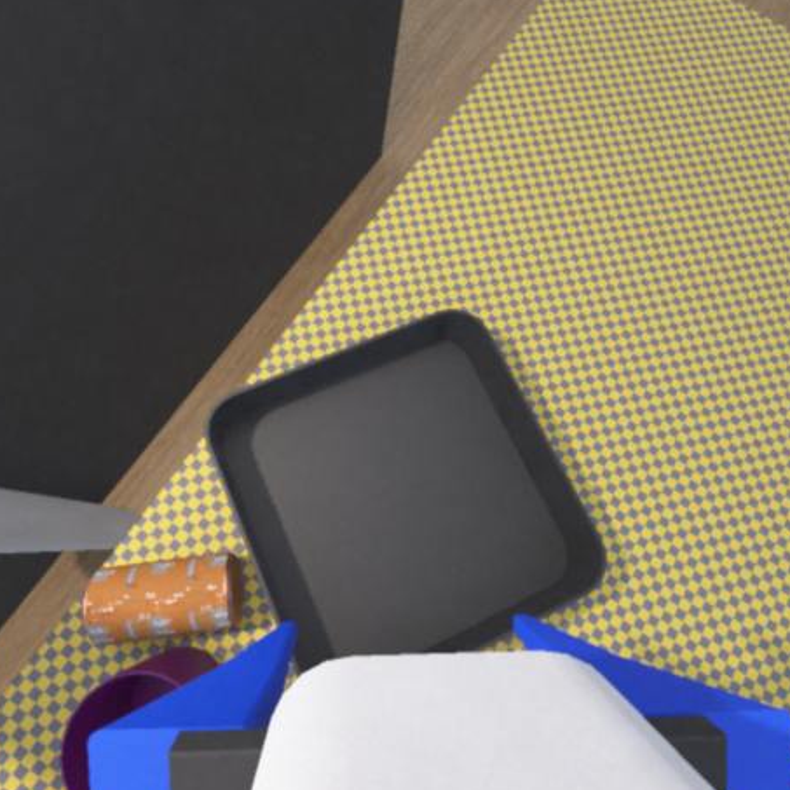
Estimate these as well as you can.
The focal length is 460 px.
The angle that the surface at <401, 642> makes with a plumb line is 90 degrees.
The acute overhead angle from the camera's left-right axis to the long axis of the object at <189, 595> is 8 degrees.
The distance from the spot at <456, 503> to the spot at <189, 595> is 0.268 metres.
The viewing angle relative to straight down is 20 degrees.
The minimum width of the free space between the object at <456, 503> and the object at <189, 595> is 0.016 metres.
